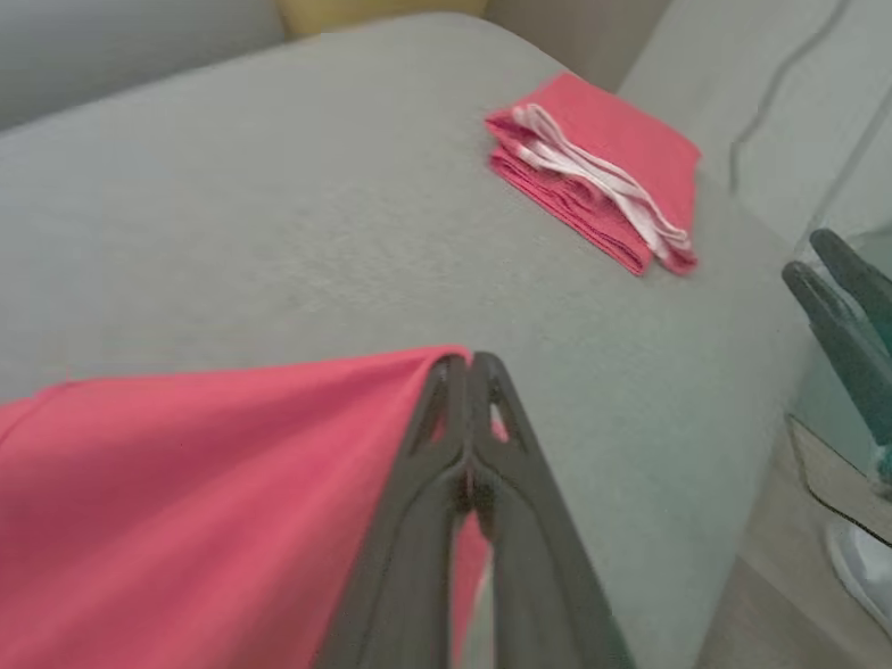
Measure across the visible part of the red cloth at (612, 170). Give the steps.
Real span ~ 18.3 cm
Edges: (518, 102), (691, 228)
Apparent span = sqrt((691 - 518)**2 + (228 - 102)**2) = 214 px
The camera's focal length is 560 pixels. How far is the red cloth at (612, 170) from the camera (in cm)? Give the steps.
Distance = focal length * real span / apparent span = 560 * 18.3 / 214 = 47.9 cm
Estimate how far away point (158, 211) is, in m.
0.318
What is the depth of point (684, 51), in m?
0.946
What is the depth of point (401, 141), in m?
0.427
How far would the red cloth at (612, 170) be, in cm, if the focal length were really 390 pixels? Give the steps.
Distance = focal length * real span / apparent span = 390 * 18.3 / 214 = 33.4 cm
